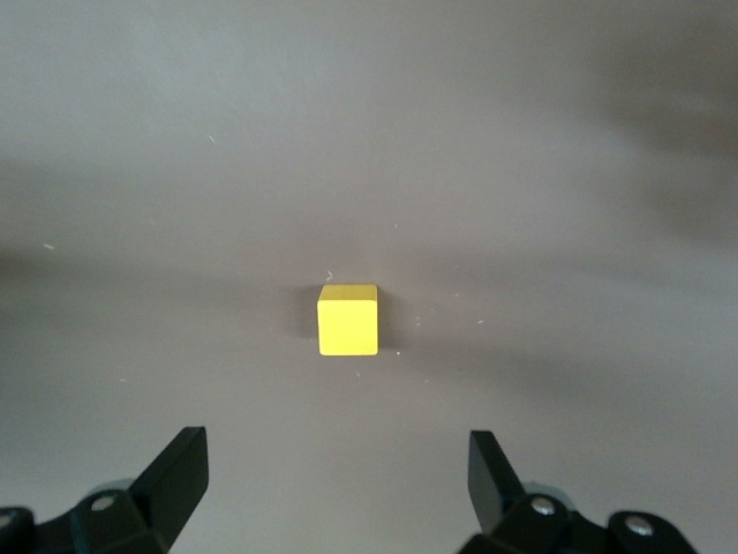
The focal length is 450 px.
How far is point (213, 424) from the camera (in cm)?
46.3
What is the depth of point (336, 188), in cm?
39.7
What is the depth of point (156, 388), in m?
0.455
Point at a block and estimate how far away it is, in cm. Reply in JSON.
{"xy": [348, 320], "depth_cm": 37.6}
